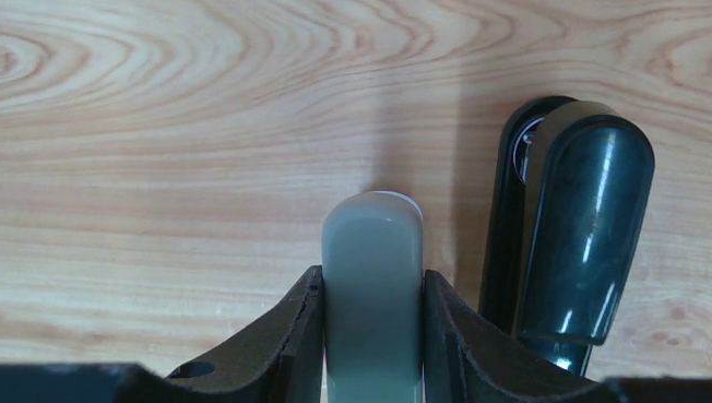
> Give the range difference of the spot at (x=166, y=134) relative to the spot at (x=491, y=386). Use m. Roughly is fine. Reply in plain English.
Roughly 0.14 metres farther from the camera.
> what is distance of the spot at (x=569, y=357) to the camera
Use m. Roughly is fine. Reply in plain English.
Approximately 0.13 metres.
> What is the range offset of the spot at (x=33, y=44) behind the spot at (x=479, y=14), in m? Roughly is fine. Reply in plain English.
It's 0.03 metres deeper.
